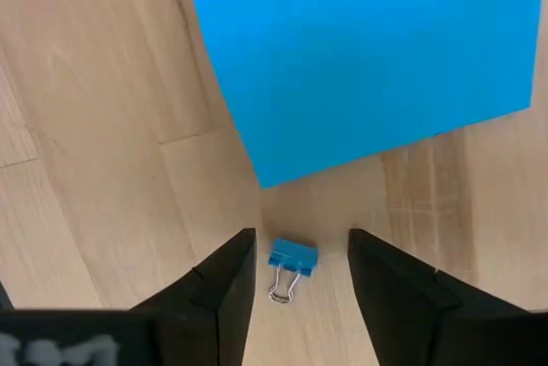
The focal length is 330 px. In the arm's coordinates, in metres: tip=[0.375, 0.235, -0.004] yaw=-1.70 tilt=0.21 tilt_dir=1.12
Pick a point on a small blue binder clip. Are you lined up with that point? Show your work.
Small blue binder clip: at (294, 257)
Going straight down, the gripper lands at: (301, 240)
Error right in the picture ~ -0.001 m
Error up in the picture ~ -0.004 m
Picture right, in the arm's axes = (cos(yaw), sin(yaw)) = (cos(-1.70), sin(-1.70)) = (-0.129, -0.992)
Picture up, in the arm's axes = (-sin(yaw), cos(yaw)) = (0.992, -0.129)
Move = error right * picture right + error up * picture up = -0.001 * (-0.129, -0.992) + (-0.004) * (0.992, -0.129) = (-0.004, 0.002) m
Target = tip + move = (0.375, 0.235) + (-0.004, 0.002) = (0.371, 0.237) m
Distance to move = sqrt((-0.004)**2 + 0.002**2) = 0.004 m
Lined up (within 0.02 m)? 0.004 < 0.02, so yes
